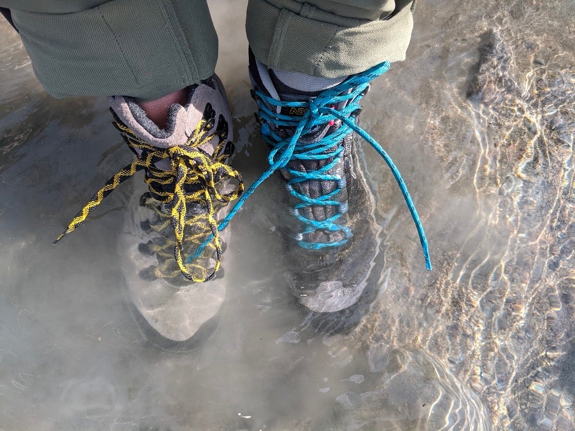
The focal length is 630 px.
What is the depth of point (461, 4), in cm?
70.7
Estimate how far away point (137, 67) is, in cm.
52.4
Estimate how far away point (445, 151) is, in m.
0.676
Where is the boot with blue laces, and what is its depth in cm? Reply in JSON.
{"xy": [322, 181], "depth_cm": 62.3}
